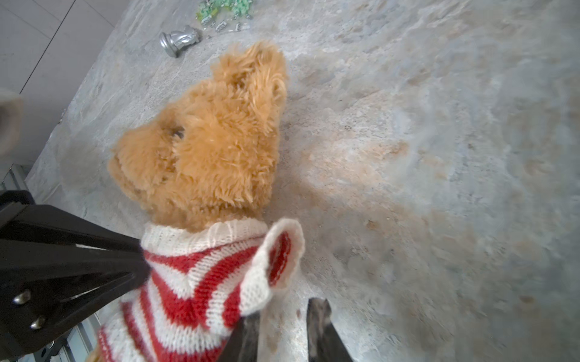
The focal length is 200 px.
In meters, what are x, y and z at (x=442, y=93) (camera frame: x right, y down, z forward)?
(0.131, -0.077, 0.164)

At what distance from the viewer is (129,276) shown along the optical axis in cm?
13.8

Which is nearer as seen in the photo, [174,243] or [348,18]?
[174,243]

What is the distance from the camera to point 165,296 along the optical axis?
4.07 inches

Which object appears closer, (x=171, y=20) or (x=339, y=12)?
(x=339, y=12)

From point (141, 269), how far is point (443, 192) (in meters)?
0.219

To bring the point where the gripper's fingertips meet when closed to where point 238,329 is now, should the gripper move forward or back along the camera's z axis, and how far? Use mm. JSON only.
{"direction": "back", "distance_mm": 19}

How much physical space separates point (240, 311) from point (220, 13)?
35.3 centimetres

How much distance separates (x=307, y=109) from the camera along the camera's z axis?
206 millimetres

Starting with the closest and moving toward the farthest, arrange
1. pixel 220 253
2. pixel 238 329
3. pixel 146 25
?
pixel 238 329 < pixel 220 253 < pixel 146 25

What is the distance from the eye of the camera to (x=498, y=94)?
15.1cm

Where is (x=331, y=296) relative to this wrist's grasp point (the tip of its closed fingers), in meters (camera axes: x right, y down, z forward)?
(0.042, 0.025, 0.067)

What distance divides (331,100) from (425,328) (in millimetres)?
187

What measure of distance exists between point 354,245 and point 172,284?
12.9 centimetres

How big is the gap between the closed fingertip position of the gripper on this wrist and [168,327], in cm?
5.2

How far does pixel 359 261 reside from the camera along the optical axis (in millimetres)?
160

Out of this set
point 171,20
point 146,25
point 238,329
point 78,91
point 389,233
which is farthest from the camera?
point 78,91

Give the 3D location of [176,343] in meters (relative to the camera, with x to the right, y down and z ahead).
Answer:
(-0.046, 0.062, 0.092)

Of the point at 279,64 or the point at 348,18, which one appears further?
the point at 348,18

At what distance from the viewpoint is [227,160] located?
12.9 centimetres

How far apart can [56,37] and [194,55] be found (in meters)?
0.349

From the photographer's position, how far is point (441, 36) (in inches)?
6.85

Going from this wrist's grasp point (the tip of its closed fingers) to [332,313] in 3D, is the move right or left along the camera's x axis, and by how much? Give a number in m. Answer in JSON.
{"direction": "right", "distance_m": 0.043}

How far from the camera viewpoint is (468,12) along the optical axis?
17.0 centimetres

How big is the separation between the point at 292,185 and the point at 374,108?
0.097 meters

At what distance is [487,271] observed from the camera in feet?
0.434

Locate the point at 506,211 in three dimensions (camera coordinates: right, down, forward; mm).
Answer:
(151, 10, 135)
